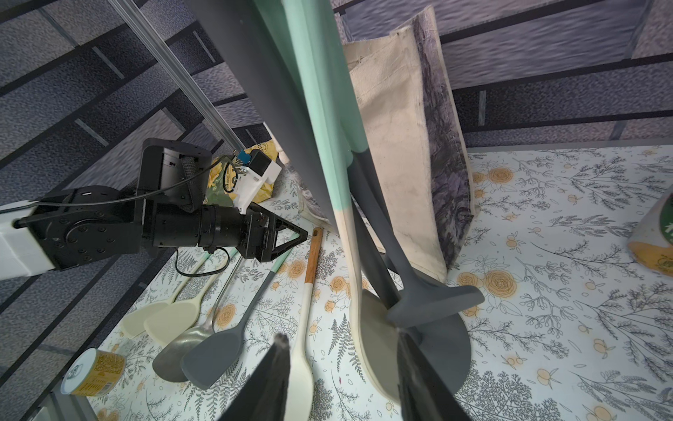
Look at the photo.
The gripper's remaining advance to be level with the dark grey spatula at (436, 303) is 0.078 m.
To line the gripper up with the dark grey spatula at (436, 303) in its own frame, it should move 0.077 m right and 0.058 m down.
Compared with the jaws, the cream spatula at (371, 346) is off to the right.
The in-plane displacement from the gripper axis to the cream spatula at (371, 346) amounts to 0.024 m right and 0.086 m down.
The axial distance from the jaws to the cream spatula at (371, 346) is 0.061 m.
